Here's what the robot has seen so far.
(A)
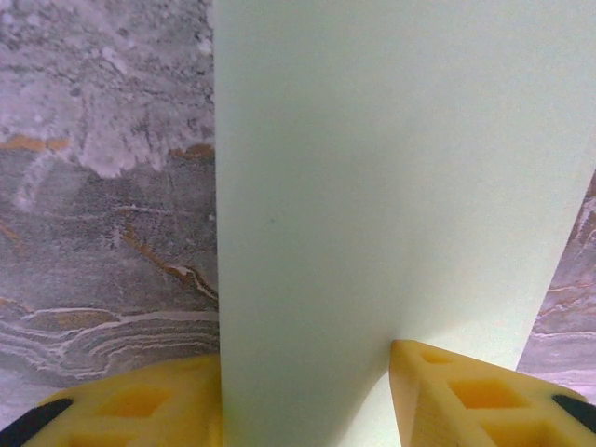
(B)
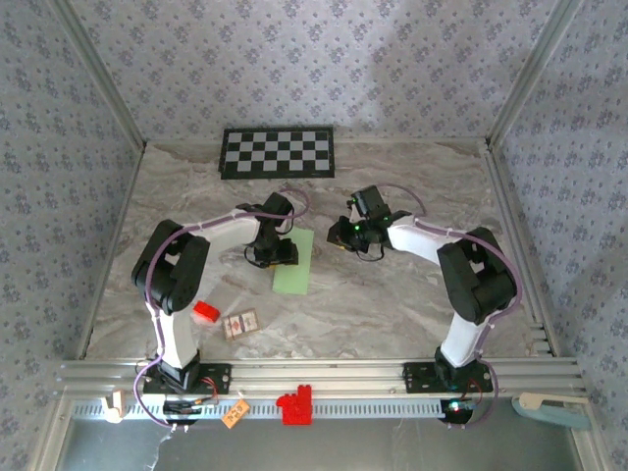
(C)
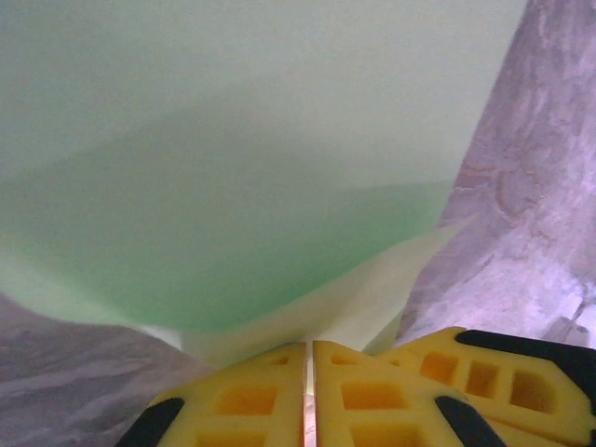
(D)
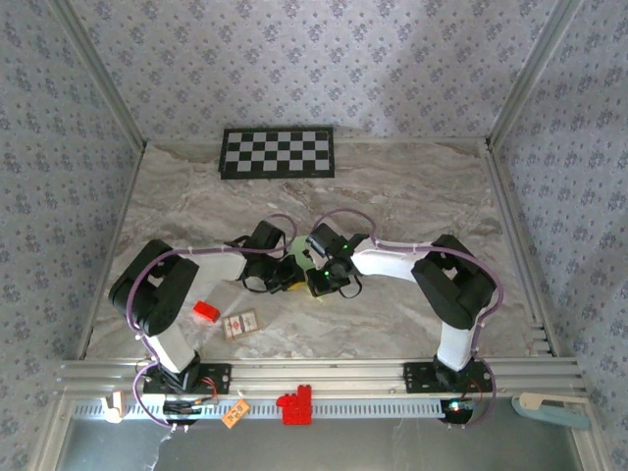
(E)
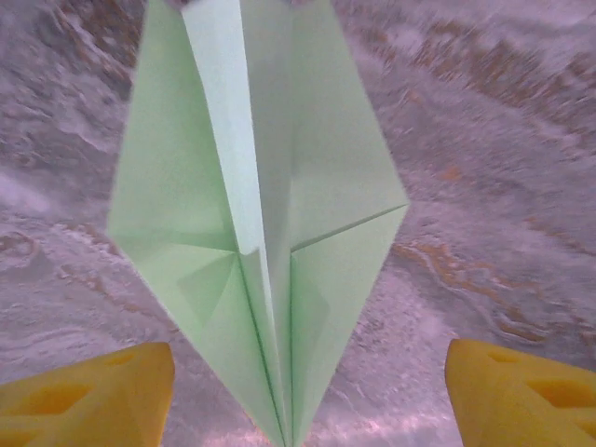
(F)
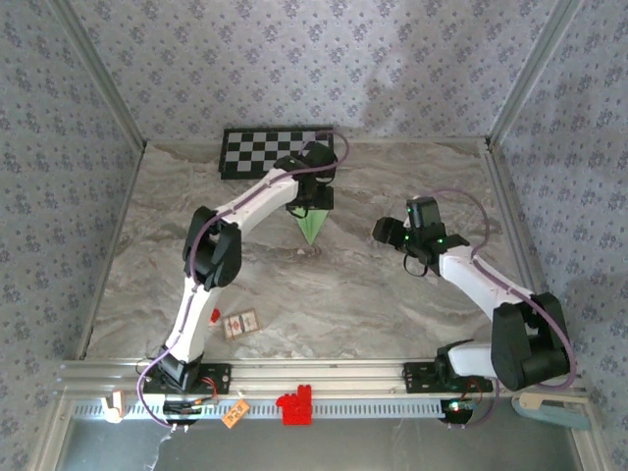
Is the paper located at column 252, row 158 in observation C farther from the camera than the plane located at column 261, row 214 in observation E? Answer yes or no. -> no
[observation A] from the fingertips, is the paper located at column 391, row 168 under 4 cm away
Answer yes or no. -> no
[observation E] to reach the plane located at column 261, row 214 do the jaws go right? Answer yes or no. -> no
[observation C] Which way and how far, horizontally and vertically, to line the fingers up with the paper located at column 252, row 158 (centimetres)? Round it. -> 1 cm to the left / 6 cm up
